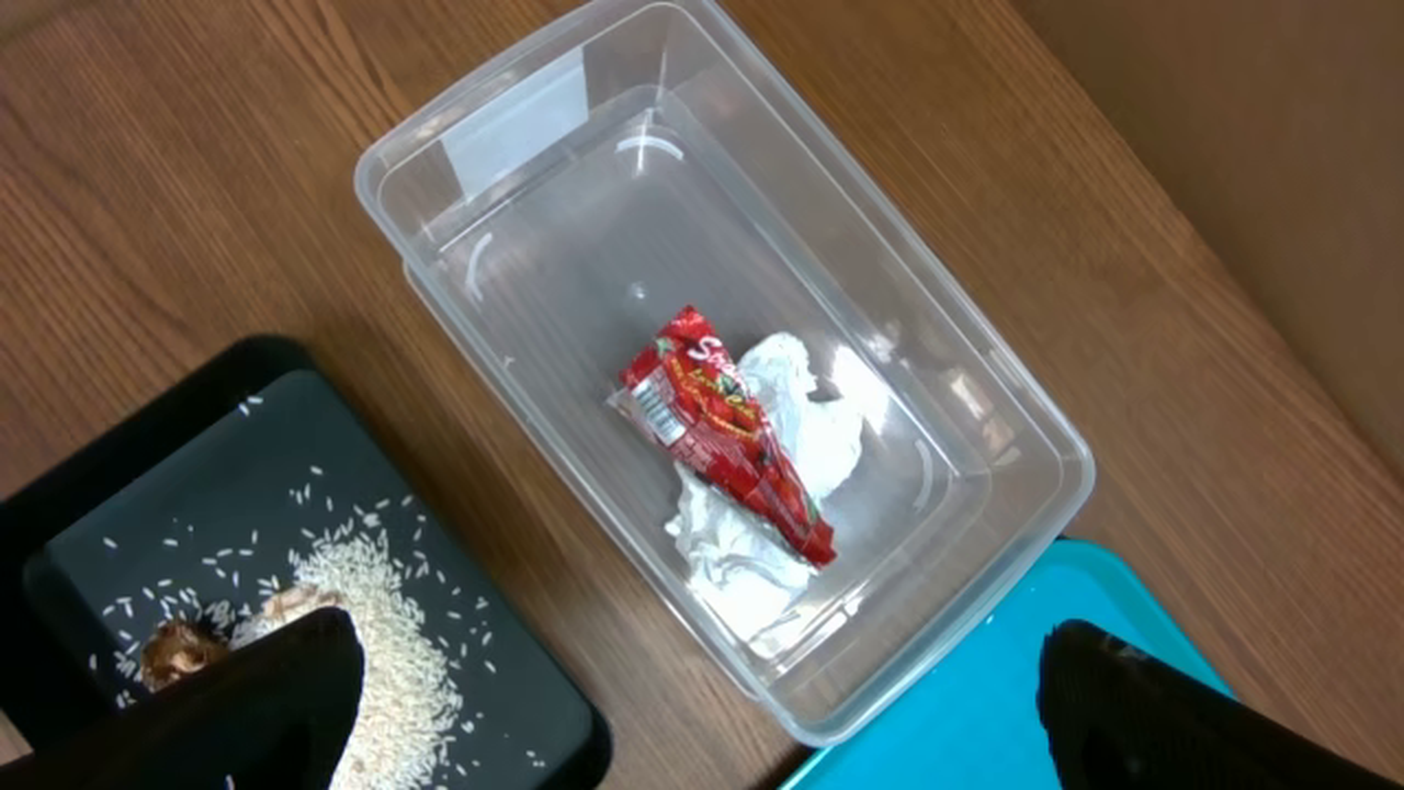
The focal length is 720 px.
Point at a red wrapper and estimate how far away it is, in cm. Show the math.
Location: (689, 404)
Endpoints: (647, 347), (832, 531)
Span in the image = sqrt((832 - 647)^2 + (531 - 347)^2) = 261 px
Real span ≈ 12.4 cm
Depth = focal length * real span / span in the image = 720 * 12.4 / 261 = 34.2 cm
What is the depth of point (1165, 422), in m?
0.452
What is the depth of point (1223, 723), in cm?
6.6
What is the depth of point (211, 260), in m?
0.380
